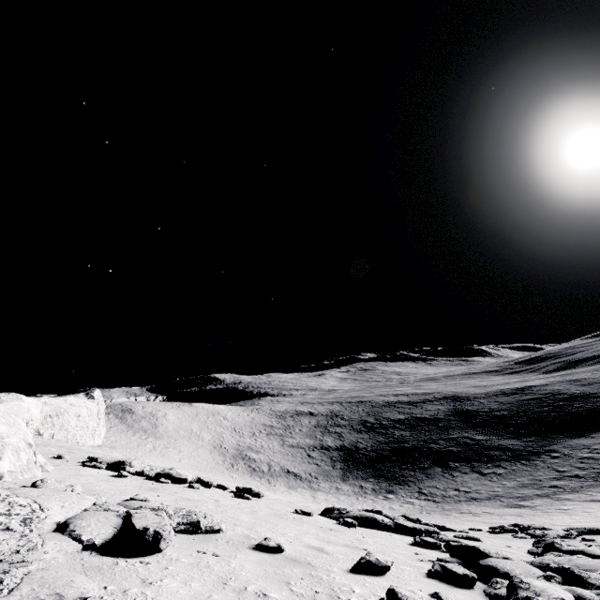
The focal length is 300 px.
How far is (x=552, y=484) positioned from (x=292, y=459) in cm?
3882

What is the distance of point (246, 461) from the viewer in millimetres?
53469

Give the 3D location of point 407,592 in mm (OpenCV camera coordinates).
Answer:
(1102, 3008, 3080)

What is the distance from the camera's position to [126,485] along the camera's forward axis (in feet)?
31.0

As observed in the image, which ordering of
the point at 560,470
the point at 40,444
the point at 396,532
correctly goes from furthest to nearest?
the point at 560,470
the point at 40,444
the point at 396,532

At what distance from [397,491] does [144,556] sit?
47056 millimetres

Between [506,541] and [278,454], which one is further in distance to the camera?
[278,454]

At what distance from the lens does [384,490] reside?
1686 inches

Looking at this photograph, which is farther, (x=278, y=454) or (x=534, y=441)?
(x=278, y=454)

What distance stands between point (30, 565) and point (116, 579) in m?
0.87

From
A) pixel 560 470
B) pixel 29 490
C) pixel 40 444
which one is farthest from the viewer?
pixel 560 470

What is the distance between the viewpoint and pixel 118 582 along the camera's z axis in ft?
9.43

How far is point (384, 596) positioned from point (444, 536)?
6757 mm

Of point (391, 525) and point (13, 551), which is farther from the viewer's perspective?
point (391, 525)

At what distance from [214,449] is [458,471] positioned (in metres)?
41.3

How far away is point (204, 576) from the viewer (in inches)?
132

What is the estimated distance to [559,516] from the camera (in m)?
22.7

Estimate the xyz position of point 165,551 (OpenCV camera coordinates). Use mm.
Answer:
(-1762, 3297, 3930)

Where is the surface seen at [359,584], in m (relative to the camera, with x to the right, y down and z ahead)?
(0.75, 3.57, 3.77)

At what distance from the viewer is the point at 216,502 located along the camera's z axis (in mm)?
9273

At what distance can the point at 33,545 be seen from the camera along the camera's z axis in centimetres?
318

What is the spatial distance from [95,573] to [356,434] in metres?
72.8

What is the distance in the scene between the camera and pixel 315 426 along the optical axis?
7744 cm
